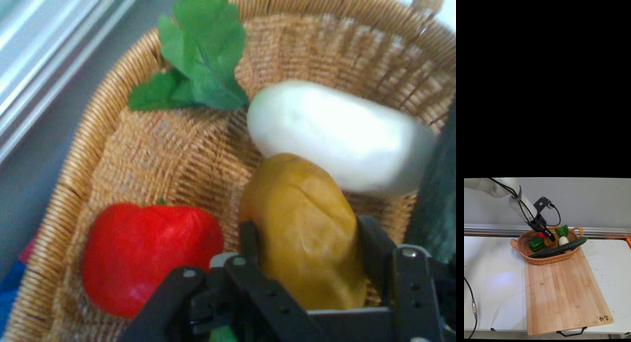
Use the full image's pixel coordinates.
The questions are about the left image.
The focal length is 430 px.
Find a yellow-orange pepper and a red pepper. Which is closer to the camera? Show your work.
Yellow-orange pepper: pixel (306, 229), depth: about 16.8 cm
Red pepper: pixel (149, 253), depth: about 22.1 cm
Comparison: 16.8 < 22.1
Closer to the camera: yellow-orange pepper
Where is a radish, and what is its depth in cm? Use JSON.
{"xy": [343, 135], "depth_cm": 25.6}
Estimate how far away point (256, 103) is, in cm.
27.4
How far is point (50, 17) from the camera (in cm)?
40.9
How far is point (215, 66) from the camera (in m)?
0.282
